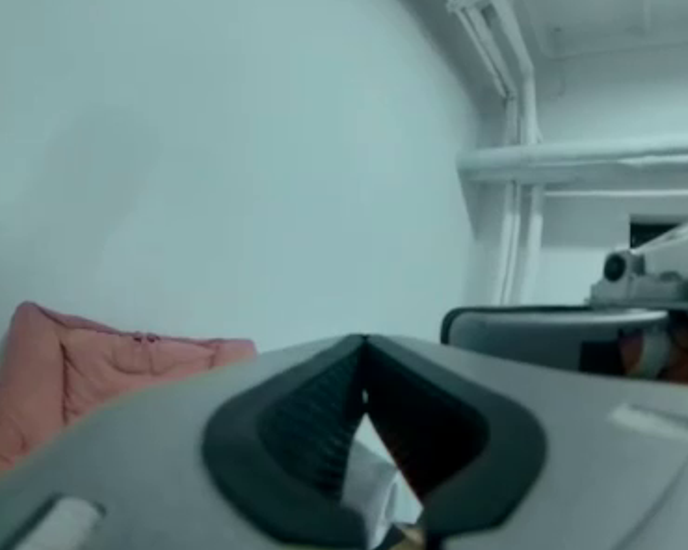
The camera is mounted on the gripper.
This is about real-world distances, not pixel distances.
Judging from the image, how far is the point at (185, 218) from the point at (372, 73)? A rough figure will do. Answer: 113 centimeters.
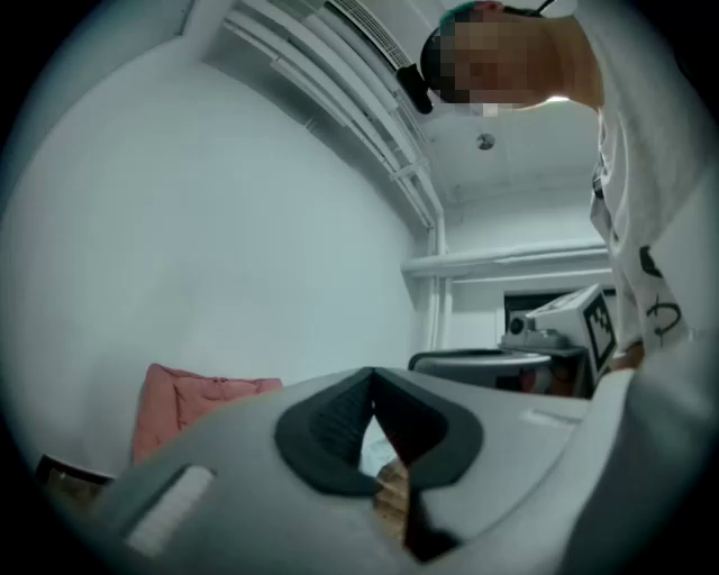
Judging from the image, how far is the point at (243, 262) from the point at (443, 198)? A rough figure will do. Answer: 261 centimeters.
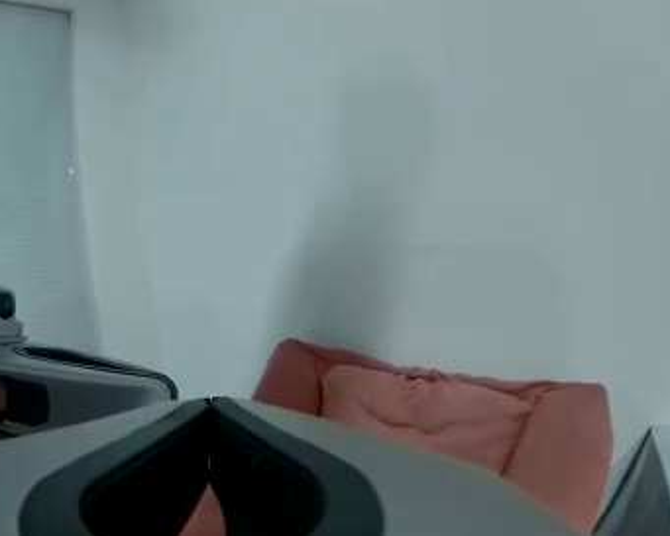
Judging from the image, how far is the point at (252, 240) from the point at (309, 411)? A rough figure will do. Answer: 50 centimeters.
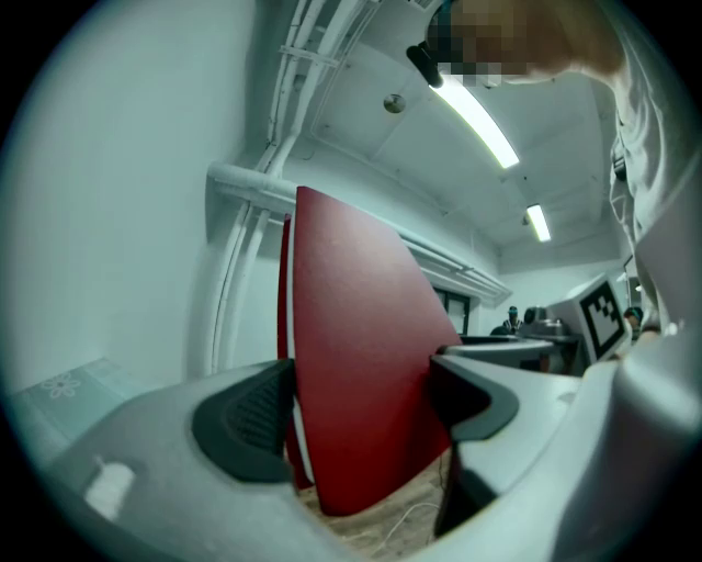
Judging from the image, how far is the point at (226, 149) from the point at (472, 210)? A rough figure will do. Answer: 396 centimeters.
